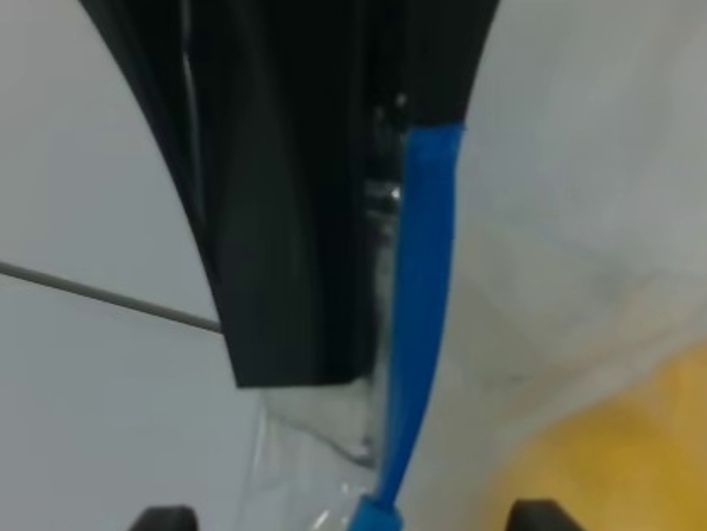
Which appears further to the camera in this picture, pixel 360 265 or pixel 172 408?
pixel 172 408

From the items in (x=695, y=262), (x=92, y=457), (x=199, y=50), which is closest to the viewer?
(x=199, y=50)

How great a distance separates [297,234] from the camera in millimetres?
169

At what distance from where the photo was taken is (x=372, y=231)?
17.2 cm

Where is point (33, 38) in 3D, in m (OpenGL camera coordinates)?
(-0.168, 0.119, -0.546)

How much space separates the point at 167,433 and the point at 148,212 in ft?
0.391

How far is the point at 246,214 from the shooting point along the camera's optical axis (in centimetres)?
17.4

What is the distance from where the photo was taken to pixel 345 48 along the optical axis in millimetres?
159

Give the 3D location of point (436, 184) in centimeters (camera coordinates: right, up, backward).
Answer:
(1.4, 1.3, -17.0)

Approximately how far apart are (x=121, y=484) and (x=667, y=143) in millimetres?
321

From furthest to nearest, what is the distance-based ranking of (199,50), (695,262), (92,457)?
1. (92,457)
2. (695,262)
3. (199,50)

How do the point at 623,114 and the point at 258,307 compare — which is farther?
the point at 623,114

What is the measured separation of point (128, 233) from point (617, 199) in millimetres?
277

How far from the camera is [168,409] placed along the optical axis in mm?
537

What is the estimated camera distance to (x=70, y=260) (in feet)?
1.769

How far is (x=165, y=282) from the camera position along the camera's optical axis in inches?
21.76

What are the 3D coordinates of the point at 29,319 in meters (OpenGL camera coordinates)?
(-0.165, -0.028, -0.522)

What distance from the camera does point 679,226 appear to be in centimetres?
35.6

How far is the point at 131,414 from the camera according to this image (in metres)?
0.533

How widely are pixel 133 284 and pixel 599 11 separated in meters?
0.273

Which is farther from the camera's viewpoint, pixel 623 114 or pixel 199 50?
pixel 623 114

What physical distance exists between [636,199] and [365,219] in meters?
0.224
